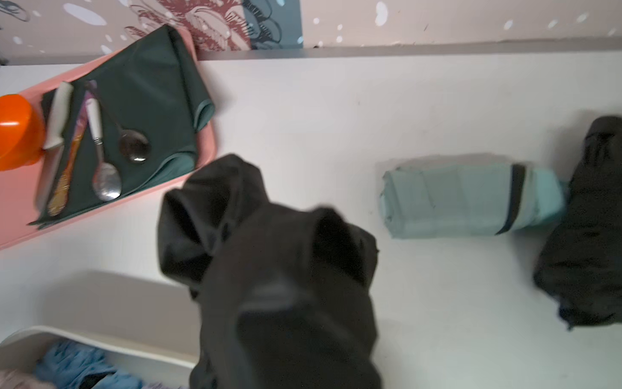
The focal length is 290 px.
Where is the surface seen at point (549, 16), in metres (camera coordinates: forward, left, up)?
(0.419, -0.303, 0.213)

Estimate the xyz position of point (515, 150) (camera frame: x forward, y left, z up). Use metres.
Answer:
(0.348, -0.223, 0.044)

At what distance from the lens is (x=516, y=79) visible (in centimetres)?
38.7

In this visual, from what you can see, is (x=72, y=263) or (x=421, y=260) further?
(x=72, y=263)

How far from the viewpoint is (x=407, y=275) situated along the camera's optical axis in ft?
0.99

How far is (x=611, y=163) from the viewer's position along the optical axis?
0.909 feet

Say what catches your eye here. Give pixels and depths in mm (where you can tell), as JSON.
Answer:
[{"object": "mint umbrella", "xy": [468, 200], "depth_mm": 294}, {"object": "black folded umbrella", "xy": [282, 294]}]

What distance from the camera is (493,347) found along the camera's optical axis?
27.5cm

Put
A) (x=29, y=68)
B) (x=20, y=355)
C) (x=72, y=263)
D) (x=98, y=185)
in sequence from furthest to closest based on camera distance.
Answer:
(x=29, y=68) → (x=98, y=185) → (x=72, y=263) → (x=20, y=355)

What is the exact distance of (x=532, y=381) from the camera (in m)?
0.26

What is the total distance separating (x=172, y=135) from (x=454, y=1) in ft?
1.33

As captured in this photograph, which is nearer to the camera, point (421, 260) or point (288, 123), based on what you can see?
point (421, 260)

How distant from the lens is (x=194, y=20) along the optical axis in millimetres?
451

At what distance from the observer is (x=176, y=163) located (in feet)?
1.20

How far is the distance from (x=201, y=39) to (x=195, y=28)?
0.02 meters

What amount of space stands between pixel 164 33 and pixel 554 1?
0.53m

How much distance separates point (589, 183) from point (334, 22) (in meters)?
0.34

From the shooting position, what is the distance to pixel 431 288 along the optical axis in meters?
0.30
